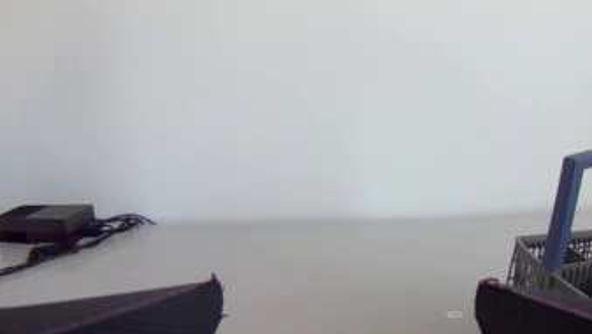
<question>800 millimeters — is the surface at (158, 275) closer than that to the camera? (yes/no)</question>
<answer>Yes</answer>
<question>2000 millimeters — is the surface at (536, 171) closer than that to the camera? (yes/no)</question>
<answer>Yes</answer>
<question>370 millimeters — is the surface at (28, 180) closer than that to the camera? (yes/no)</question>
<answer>No</answer>
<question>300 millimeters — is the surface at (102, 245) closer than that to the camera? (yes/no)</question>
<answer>No</answer>
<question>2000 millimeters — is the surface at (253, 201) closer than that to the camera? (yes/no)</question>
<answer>Yes</answer>
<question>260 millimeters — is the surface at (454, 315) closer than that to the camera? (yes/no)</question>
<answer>No</answer>
